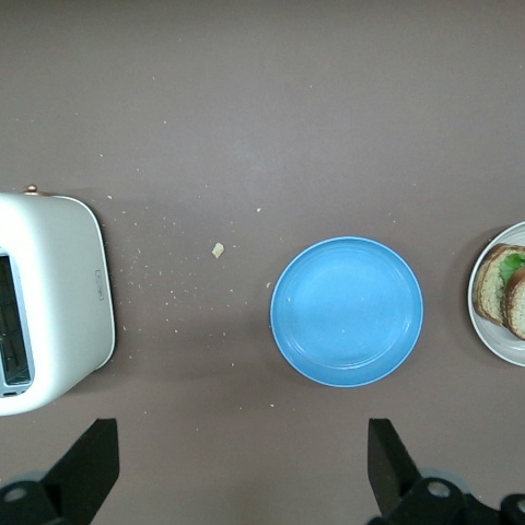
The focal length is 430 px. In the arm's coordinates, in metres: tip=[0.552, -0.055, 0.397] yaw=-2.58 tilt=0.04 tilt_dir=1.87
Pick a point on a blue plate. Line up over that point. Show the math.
Blue plate: pixel (347, 306)
Spot straight below the gripper: (267, 275)
Offset right in the image ≈ 0.107 m
Offset up in the image ≈ -0.042 m
Image right, in the arm's axes = (cos(yaw), sin(yaw)) = (cos(-2.58), sin(-2.58)) = (-0.846, -0.533)
Image up, in the arm's axes = (-sin(yaw), cos(yaw)) = (0.533, -0.846)
Move = offset right · image right + offset up · image up = 0.107 · (-0.846, -0.533) + (-0.042) · (0.533, -0.846) = (-0.113, -0.021) m
Goal = tip + move = (0.552, -0.055) + (-0.113, -0.021) = (0.439, -0.076) m
Distance to move = √((-0.113)² + (-0.021)²) = 0.115 m
Lined up to begin with (within 0.02 m)? 0.115 ≥ 0.02, so no
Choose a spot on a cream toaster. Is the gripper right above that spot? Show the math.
Cream toaster: pixel (16, 303)
Spot straight below the gripper: (267, 275)
Offset right in the image ≈ -0.249 m
Offset up in the image ≈ -0.003 m
Image right, in the arm's axes = (cos(yaw), sin(yaw)) = (cos(-2.58), sin(-2.58)) = (-0.846, -0.533)
Image up, in the arm's axes = (-sin(yaw), cos(yaw)) = (0.533, -0.846)
Move = offset right · image right + offset up · image up = -0.249 · (-0.846, -0.533) + (-0.003) · (0.533, -0.846) = (0.209, 0.135) m
Goal = tip + move = (0.552, -0.055) + (0.209, 0.135) = (0.761, 0.080) m
Distance to move = √(0.209² + 0.135²) = 0.249 m
Lined up (within 0.02 m)? 0.249 ≥ 0.02, so no
